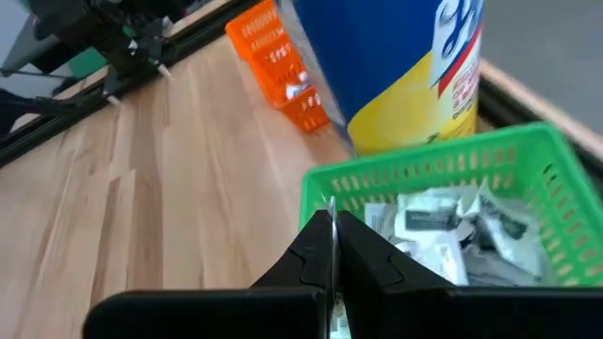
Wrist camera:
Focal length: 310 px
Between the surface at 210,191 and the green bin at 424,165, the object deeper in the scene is the surface at 210,191.
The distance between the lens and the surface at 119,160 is 43 centimeters.
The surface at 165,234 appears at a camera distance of 32 centimeters.
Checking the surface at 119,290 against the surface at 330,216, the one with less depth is the surface at 330,216.
